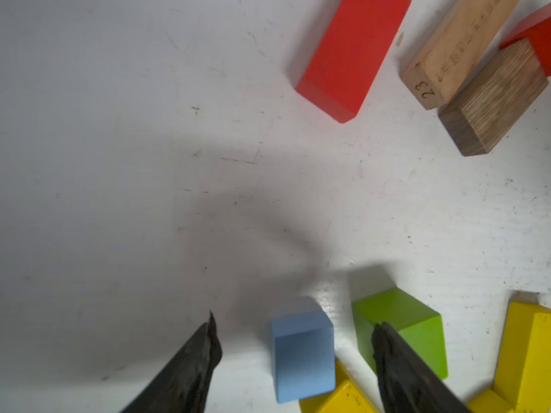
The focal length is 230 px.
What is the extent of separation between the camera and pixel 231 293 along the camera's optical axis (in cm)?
11.5

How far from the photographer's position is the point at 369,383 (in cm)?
13.0

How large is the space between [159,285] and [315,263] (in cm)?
7.4

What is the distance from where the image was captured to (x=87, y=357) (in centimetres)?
10.7

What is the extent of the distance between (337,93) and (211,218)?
0.256 feet

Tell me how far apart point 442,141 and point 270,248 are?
0.368 ft

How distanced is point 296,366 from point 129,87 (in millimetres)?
135

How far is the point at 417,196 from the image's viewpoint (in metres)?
0.125

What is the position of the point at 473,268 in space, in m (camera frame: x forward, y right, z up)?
(0.135, 0.123, -0.036)

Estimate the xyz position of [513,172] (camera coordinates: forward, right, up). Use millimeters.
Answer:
(135, 151, 20)

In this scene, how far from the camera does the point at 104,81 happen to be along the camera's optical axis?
10.0 centimetres

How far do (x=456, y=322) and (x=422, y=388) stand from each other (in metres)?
0.108

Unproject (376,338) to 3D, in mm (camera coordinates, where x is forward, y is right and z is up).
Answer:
(91, 41, -50)

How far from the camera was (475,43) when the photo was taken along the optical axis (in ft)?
0.359

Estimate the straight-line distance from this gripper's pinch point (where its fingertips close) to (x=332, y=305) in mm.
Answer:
36

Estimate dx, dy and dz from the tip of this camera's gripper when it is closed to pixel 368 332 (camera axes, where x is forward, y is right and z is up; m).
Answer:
(0.014, 0.038, -0.009)

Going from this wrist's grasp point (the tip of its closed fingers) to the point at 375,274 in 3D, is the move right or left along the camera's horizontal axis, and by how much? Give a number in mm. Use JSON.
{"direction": "right", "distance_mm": 48}

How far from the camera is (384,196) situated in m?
0.122

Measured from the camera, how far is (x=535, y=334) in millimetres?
129

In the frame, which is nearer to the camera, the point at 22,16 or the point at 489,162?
the point at 22,16

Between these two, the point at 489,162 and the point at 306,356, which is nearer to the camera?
the point at 306,356

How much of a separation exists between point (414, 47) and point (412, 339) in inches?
5.45

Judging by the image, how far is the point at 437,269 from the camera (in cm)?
13.1

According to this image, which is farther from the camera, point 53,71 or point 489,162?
point 489,162

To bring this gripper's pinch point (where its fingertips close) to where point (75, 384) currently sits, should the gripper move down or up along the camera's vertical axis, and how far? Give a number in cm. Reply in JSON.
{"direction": "down", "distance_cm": 2.3}
